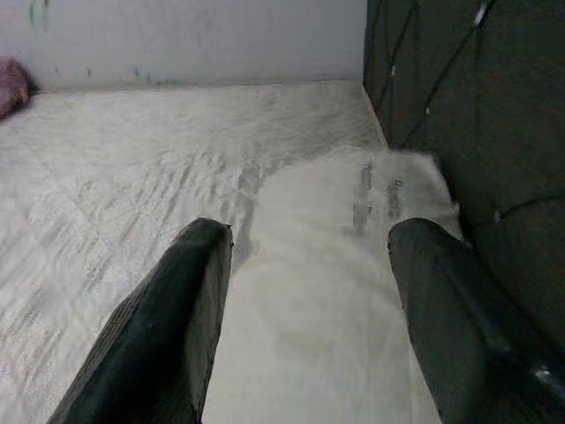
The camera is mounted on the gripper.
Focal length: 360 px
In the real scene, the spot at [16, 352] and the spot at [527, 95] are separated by 714 millimeters, point to point.
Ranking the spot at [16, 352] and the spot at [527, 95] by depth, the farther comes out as the spot at [16, 352].
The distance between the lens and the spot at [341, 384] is 296 millimeters.
